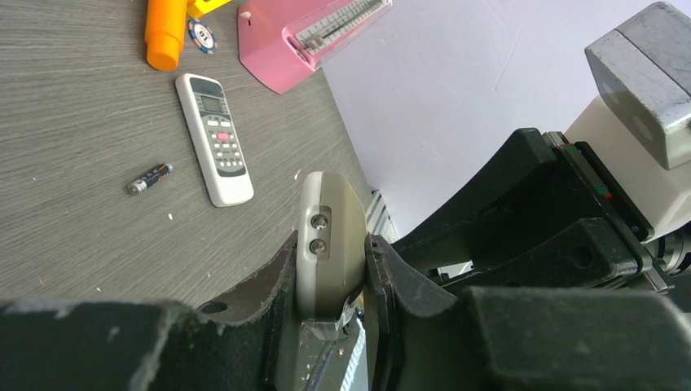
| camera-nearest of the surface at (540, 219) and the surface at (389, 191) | surface at (540, 219) |
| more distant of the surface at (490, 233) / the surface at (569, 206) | surface at (490, 233) |
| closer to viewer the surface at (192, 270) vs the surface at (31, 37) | surface at (31, 37) |
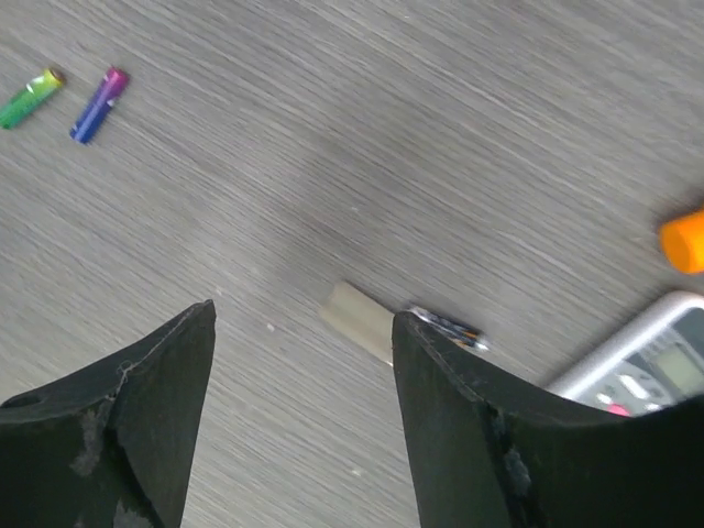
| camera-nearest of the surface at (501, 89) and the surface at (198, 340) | surface at (198, 340) |
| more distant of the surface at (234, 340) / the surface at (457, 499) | surface at (234, 340) |
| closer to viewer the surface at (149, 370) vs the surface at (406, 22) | surface at (149, 370) |
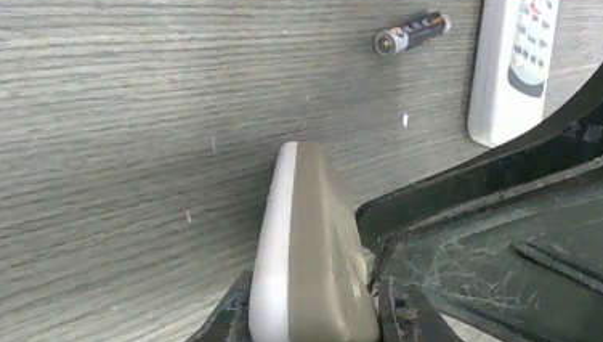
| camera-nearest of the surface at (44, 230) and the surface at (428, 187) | surface at (44, 230) |
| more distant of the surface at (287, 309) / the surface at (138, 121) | surface at (138, 121) |
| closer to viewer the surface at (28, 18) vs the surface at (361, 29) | surface at (28, 18) |
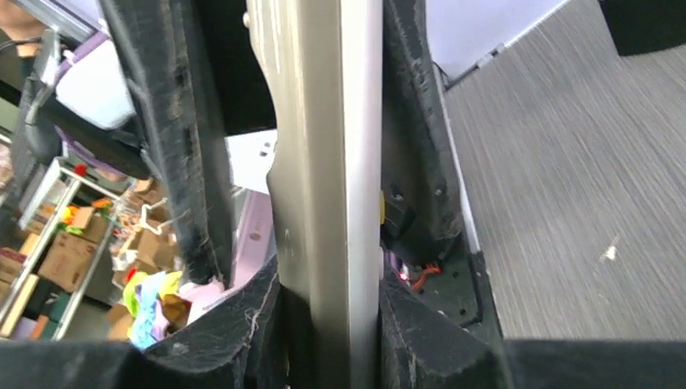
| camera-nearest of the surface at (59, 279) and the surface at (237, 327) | surface at (237, 327) |
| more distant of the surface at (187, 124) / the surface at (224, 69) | surface at (224, 69) |
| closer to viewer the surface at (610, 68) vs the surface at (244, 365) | surface at (244, 365) |
